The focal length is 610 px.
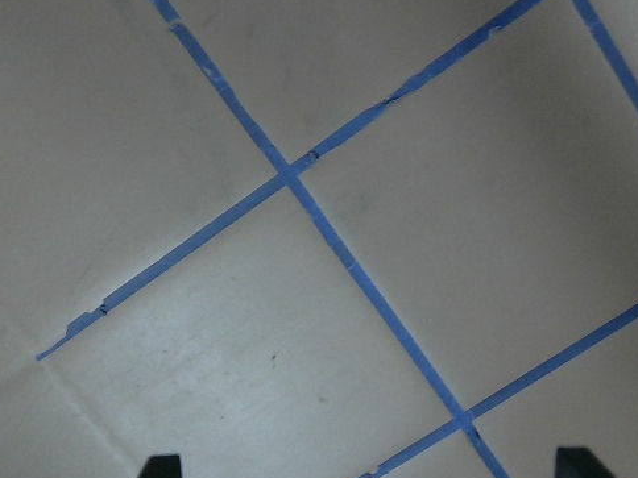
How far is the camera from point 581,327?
1.571ft

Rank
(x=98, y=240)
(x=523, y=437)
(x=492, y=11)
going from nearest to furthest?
(x=492, y=11)
(x=98, y=240)
(x=523, y=437)

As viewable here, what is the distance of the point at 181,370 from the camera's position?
0.488m

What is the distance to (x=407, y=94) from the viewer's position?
442mm

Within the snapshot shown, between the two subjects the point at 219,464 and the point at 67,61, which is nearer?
the point at 67,61

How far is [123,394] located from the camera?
49.3cm

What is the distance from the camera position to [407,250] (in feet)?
1.531

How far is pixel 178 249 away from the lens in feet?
1.534

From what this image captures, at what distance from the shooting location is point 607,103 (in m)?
0.443

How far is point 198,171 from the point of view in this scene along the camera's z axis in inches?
17.90

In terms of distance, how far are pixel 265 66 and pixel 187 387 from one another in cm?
25.8

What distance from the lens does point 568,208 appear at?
0.459 metres

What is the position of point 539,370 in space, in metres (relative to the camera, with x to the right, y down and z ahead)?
(0.176, 0.105, 0.486)

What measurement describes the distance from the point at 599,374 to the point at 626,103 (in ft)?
0.693

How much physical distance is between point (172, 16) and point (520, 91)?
0.828ft

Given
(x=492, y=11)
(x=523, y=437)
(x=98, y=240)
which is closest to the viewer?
(x=492, y=11)

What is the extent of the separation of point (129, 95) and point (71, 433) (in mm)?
279

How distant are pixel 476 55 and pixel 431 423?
0.942 feet

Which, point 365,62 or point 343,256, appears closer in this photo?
point 365,62

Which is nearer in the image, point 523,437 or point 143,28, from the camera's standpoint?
point 143,28

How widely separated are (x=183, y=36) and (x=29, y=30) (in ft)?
0.358

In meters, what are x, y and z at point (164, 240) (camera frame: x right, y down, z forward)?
(-0.118, 0.001, 0.466)

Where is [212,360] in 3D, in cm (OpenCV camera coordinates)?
(-8.4, 9.7, 48.6)
